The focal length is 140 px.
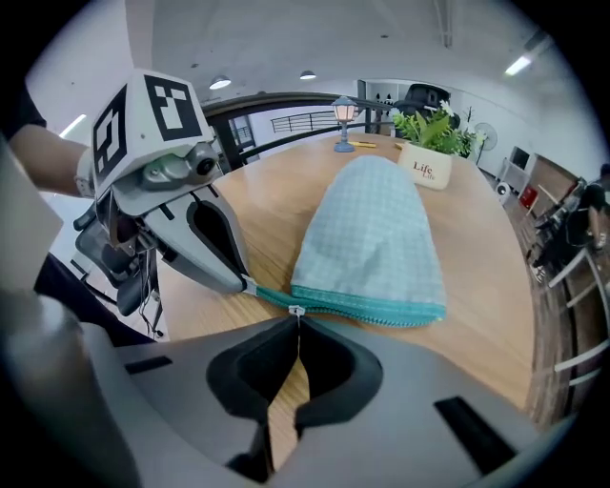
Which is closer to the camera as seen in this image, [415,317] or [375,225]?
[415,317]

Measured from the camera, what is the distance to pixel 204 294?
0.146 metres

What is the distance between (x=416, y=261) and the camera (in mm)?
115

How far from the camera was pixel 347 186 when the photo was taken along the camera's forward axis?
0.142 metres

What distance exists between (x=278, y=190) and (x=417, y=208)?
0.813 ft

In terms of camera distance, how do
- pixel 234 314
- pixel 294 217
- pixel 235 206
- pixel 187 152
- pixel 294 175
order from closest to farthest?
pixel 187 152 → pixel 234 314 → pixel 294 217 → pixel 235 206 → pixel 294 175

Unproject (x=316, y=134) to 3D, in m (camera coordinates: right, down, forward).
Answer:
(0.090, -0.694, 0.759)

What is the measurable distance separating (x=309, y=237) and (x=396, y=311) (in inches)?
4.24

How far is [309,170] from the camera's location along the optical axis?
34.5cm

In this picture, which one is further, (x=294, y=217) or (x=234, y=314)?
(x=294, y=217)

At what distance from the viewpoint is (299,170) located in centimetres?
35.5

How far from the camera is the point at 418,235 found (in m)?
0.129

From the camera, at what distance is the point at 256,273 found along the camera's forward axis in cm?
15.7

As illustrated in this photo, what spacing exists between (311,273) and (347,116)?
19.95 inches

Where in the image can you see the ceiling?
(286,38)

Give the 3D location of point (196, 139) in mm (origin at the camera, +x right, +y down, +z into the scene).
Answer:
(-87, -88, 86)

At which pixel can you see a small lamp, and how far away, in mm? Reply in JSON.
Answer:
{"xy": [344, 116], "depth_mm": 353}

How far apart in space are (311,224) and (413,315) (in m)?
0.132

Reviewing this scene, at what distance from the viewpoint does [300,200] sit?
9.65 inches
